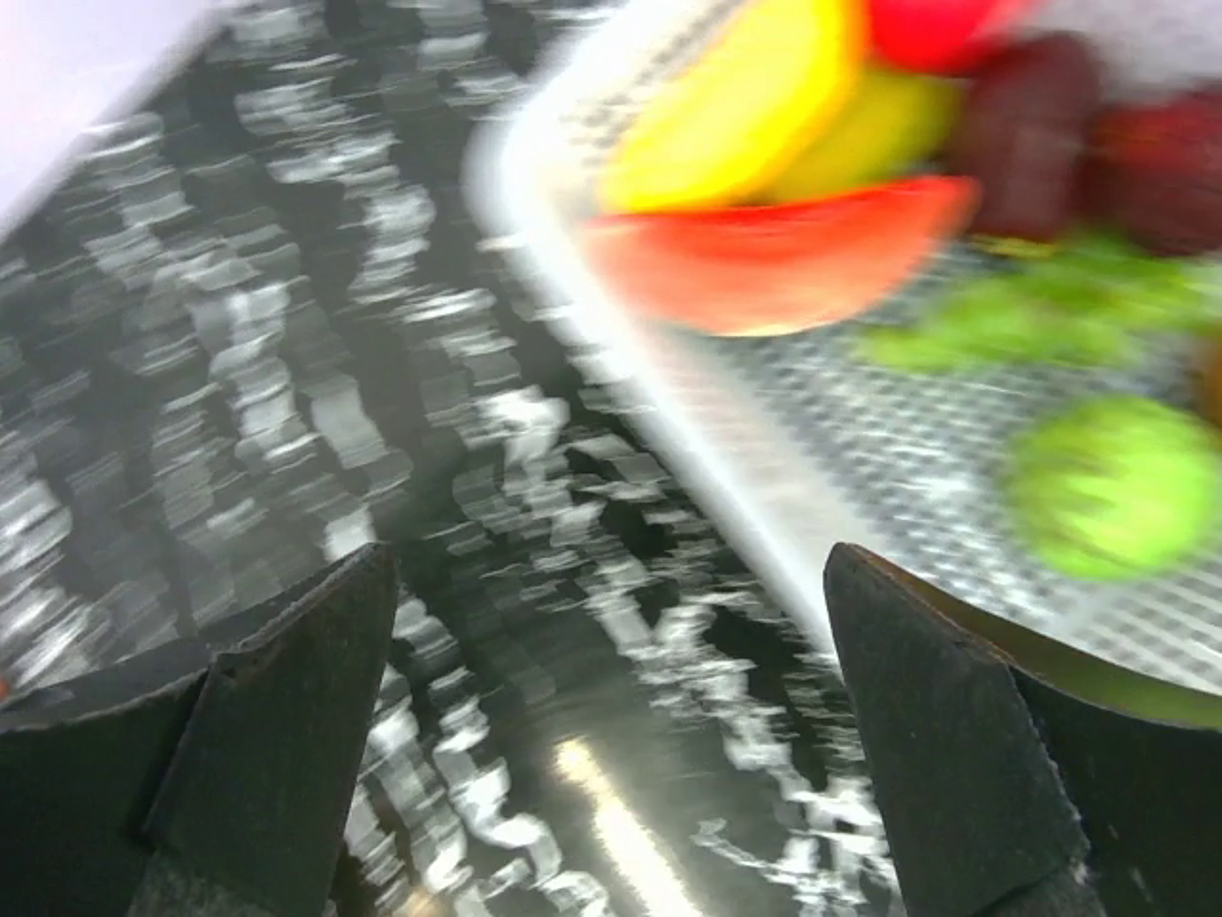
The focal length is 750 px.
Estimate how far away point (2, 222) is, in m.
0.507
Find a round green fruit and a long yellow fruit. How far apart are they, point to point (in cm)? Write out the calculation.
Round green fruit: pixel (1117, 488), depth ≈ 26.5 cm
Long yellow fruit: pixel (736, 96), depth ≈ 30.4 cm
Difference in the image plane ≈ 20.6 cm
Depth difference = 30.4 - 26.5 = 3.9 cm
Total distance = sqrt(difference in the image plane^2 + depth difference^2) = sqrt(20.6^2 + 3.9^2) = 21.0 cm
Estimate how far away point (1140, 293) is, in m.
0.296
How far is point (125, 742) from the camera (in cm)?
6.8
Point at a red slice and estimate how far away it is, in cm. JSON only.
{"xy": [783, 249], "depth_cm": 32.1}
